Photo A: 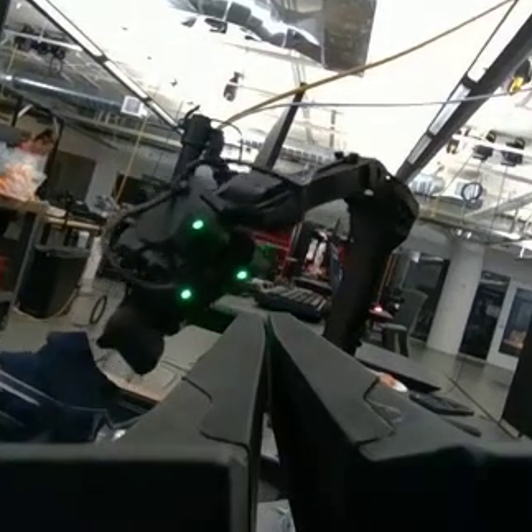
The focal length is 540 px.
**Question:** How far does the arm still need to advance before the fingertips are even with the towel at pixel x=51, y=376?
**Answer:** Approx. 0.330 metres.

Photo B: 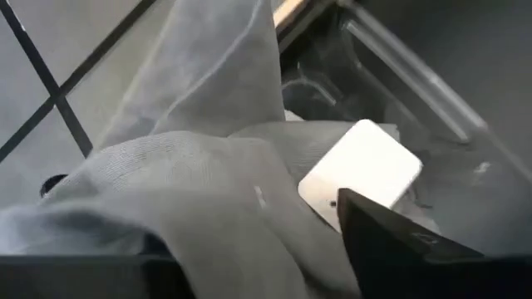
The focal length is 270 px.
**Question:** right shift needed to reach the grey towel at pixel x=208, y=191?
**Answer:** No.

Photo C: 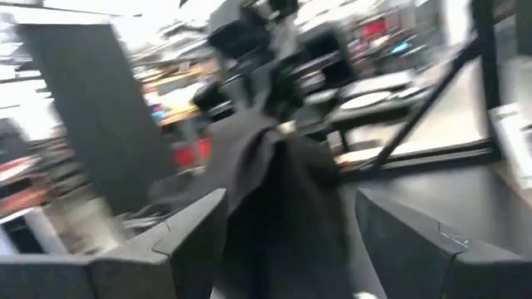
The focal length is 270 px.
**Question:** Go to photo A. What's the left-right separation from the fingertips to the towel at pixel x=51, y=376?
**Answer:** About 0.167 metres to the left, I think.

